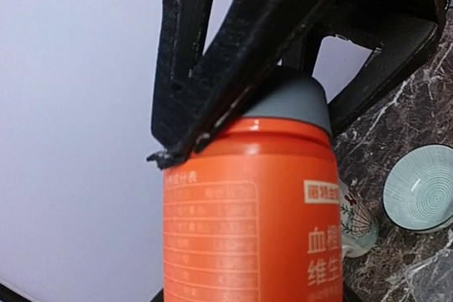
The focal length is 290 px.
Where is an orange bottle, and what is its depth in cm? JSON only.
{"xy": [252, 243], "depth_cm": 5.9}
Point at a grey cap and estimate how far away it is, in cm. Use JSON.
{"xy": [292, 96], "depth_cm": 7.0}
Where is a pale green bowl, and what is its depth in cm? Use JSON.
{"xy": [425, 193], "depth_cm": 30.7}
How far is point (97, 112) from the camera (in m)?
0.483
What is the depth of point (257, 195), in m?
0.061
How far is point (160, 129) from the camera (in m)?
0.070
